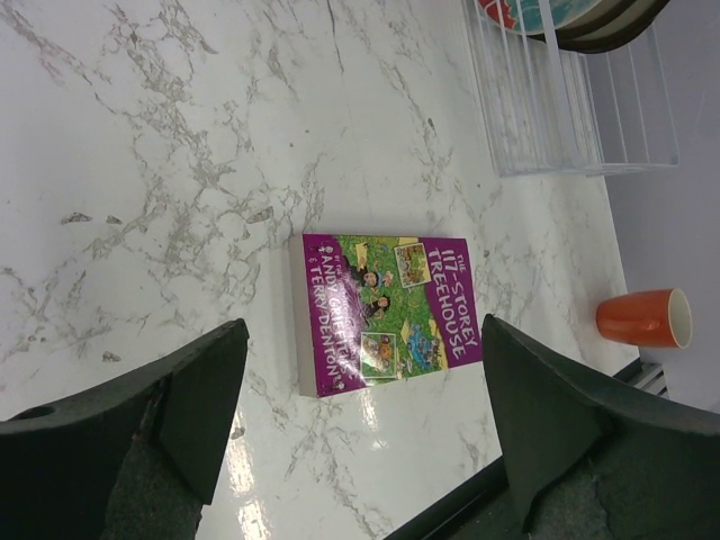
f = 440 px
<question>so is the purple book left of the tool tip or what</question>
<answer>No</answer>
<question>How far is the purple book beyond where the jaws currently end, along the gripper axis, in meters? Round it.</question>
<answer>About 0.14 metres</answer>
